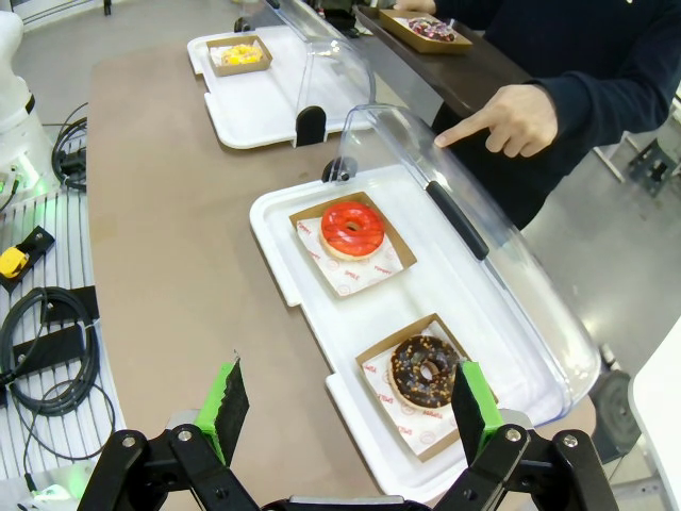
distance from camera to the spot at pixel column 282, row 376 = 44 cm
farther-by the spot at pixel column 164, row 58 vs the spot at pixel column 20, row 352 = 29 cm
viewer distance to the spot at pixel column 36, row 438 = 43 cm
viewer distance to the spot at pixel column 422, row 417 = 42 cm
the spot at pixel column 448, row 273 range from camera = 55 cm
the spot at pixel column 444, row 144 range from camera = 42 cm
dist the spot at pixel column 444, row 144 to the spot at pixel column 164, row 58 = 74 cm
